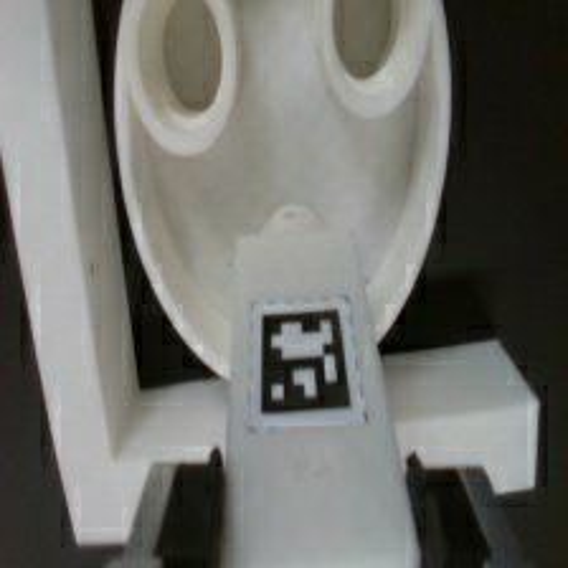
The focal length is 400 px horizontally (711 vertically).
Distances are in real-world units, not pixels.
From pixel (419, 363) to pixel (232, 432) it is 10.2 cm.
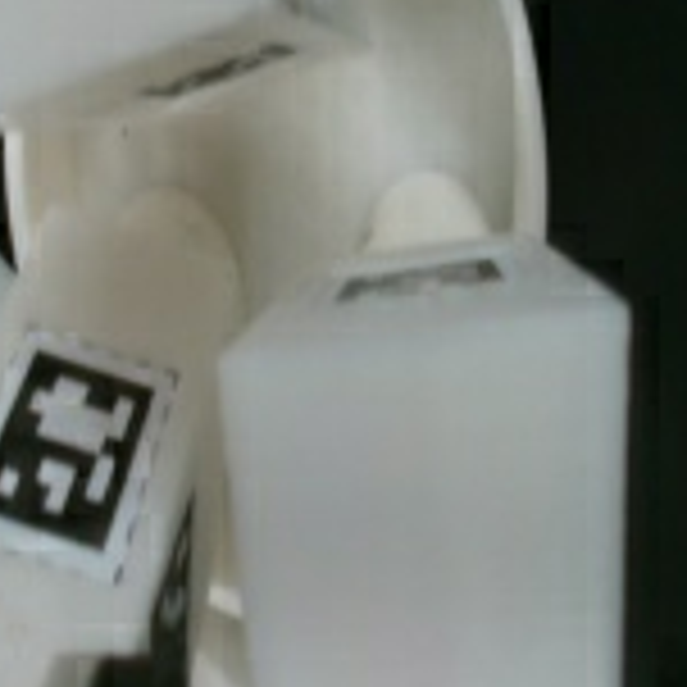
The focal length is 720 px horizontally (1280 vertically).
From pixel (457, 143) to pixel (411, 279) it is 6.6 cm.
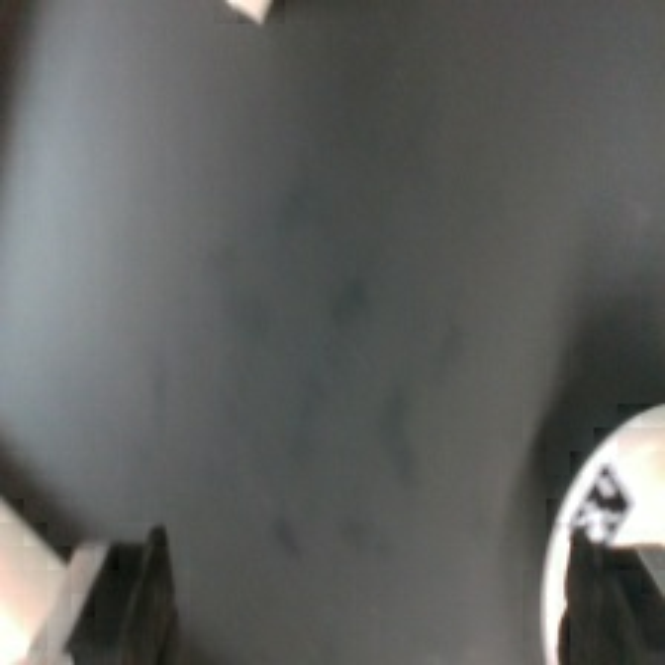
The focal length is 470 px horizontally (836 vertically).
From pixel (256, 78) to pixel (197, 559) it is 11.8 cm.
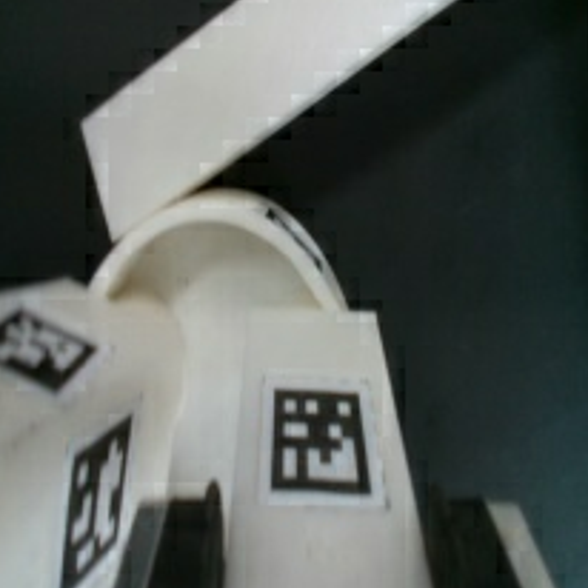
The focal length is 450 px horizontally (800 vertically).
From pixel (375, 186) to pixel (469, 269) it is 3.6 cm.
